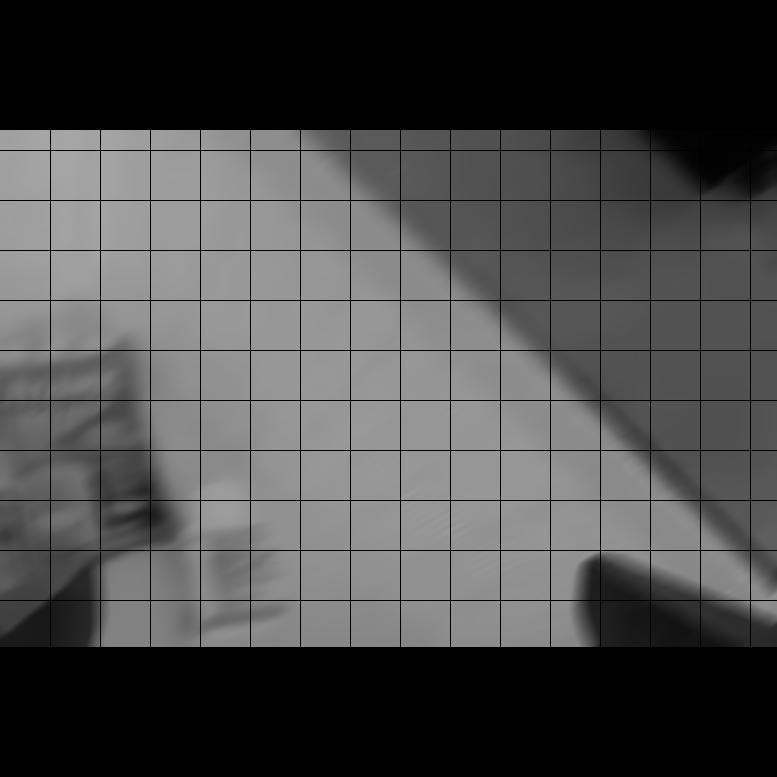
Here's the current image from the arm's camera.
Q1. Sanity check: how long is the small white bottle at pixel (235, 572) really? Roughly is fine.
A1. Probably 8 cm.

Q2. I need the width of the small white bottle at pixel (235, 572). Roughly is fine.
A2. The small white bottle at pixel (235, 572): about 5 cm.

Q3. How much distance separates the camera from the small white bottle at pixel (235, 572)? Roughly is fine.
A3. Approximately 40 cm.

